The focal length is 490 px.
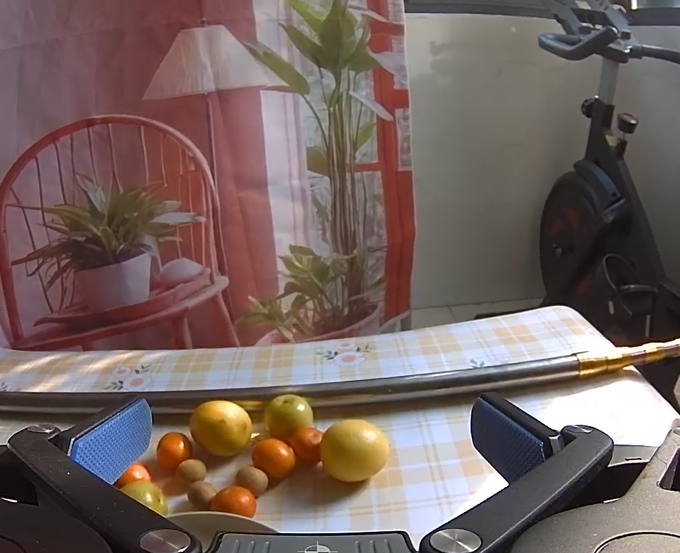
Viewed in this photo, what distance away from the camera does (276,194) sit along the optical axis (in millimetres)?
960

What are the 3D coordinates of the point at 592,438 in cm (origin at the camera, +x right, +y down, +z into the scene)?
(5.1, 3.2, 8.5)

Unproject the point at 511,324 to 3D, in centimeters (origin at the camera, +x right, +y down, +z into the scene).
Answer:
(23.8, 6.5, 65.2)

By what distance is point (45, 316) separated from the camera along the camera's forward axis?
741 mm

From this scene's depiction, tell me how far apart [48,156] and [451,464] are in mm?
712

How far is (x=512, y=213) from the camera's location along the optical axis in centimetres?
155.1

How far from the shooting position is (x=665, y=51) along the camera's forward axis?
0.950 m

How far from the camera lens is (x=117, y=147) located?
28.95 inches

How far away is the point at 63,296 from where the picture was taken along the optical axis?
2.466 feet

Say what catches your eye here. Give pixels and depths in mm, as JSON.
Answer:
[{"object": "checked table", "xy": [434, 473], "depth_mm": 417}]

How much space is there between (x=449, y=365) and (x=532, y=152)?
1150mm

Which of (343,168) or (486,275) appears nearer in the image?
(343,168)

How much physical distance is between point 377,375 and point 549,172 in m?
1.226

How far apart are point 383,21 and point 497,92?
1.931ft

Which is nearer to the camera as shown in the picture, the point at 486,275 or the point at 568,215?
the point at 568,215

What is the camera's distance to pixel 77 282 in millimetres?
759

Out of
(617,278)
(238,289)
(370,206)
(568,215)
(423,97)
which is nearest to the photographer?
(617,278)

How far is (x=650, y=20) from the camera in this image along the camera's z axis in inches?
46.63
